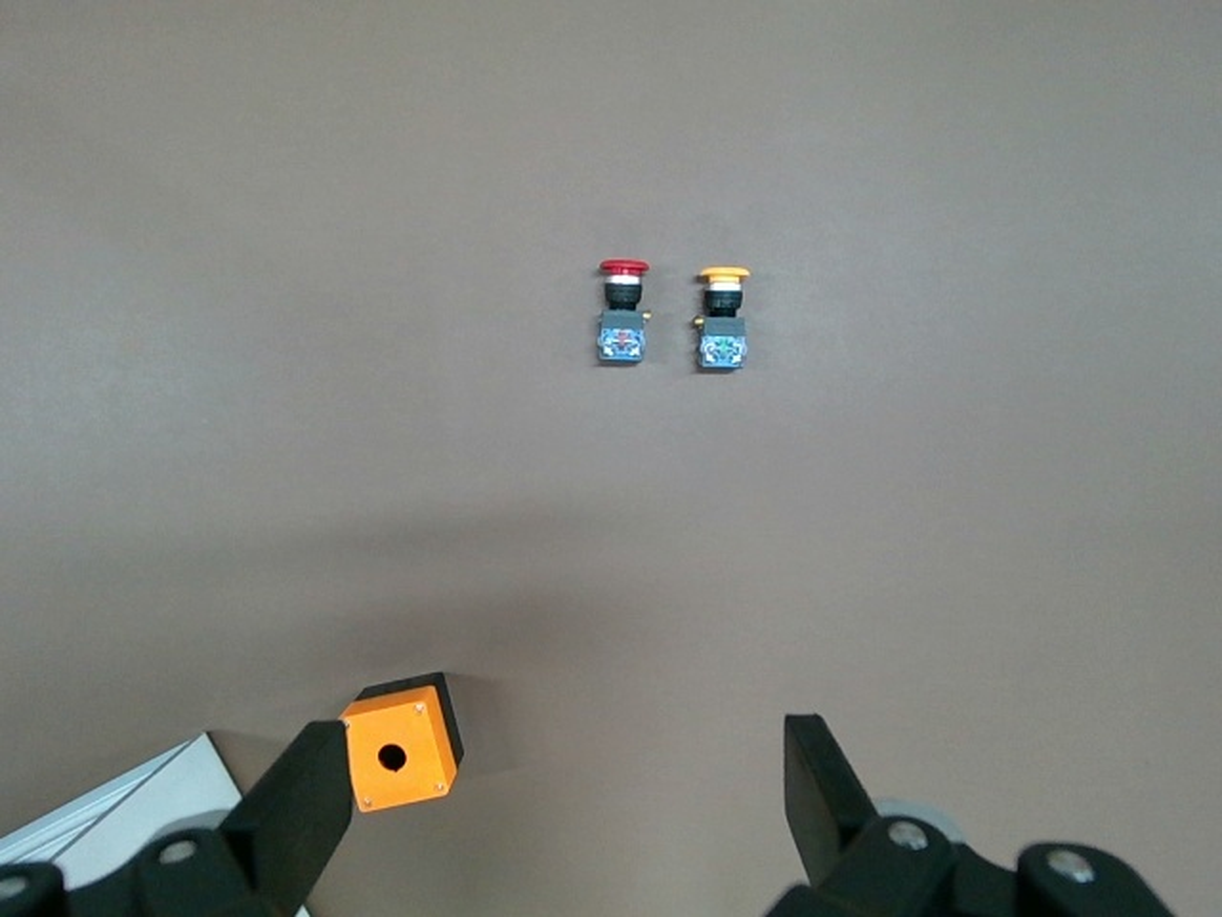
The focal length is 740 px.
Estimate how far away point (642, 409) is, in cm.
60.1
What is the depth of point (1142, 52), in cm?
57.1
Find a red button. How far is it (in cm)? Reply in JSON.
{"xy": [621, 312], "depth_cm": 56.7}
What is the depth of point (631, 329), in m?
0.57
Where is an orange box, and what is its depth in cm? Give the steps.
Position in the image: (403, 744)
Endpoints: (388, 690), (410, 802)
Apparent span = √((410 − 388)² + (802 − 690)²) = 114 px
Real span ≈ 8.6 cm
Depth = focal length × real span / apparent span = 740 × 8.6 / 114 = 55.8 cm
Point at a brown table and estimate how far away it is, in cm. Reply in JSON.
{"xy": [955, 535], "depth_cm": 61.0}
